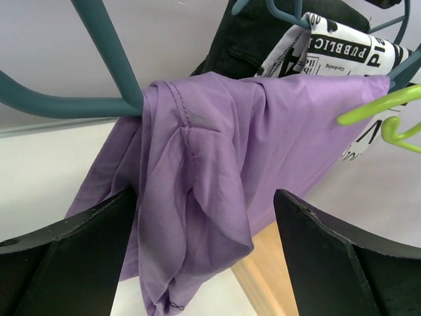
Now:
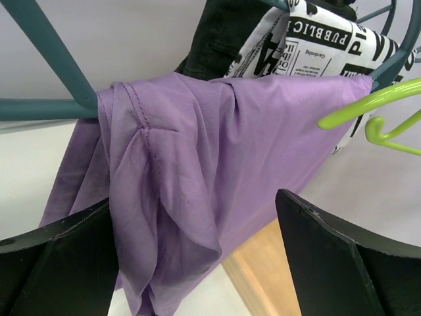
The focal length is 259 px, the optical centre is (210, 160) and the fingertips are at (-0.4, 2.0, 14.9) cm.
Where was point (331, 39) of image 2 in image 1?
[350, 53]
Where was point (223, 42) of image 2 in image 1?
[240, 49]
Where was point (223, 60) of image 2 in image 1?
[240, 65]
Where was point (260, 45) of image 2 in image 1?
[281, 58]
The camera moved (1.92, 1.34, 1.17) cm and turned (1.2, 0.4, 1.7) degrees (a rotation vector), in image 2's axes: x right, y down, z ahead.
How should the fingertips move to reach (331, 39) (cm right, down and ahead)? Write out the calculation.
Match in image 1: (350, 53)
Lens distortion: small
Without the rotation = (350, 53) rotated by (-1.2, -0.4, -1.7) degrees = (343, 56)
Parallax in y = 56 - 39 = 17 px
Pixels from centre = 56 - 160 = -104 px
Depth = (focal length * move down - pixels from centre * move ahead) / parallax = (259 * 1.34 - (-104) * 1.17) / 17 = (347.06 - (-121.68)) / 17 = 468.74 / 17 = 27.6 cm
Right of the camera ≈ 13.1 cm
Down from the camera ≈ -13.0 cm
From the fingertips = (right, down, depth) - fingertips = (13.1, -13.0, 27.6) - (-0.4, 2.0, 14.9) = (13.5, -15.0, 12.7) cm
Between the fingers? no
